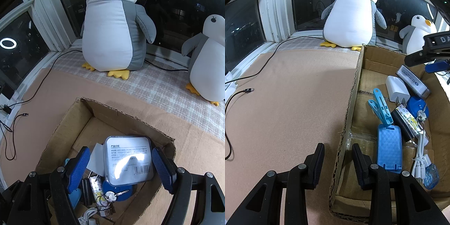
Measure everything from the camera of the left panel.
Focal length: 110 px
Relative to the camera, the point at column 134, row 65 sits at a depth of 24.1 centimetres.
Relative to the camera, the point at column 142, row 33 sits at a depth of 18.3 centimetres.
Relative to the camera, the point at column 41, row 65 sits at a depth of 40.1 centimetres.
Relative to the camera, the point at column 68, row 100 sits at a depth of 26.3 centimetres.
Relative to the camera, the point at column 180, row 134 sits at a depth of 17.0 centimetres.
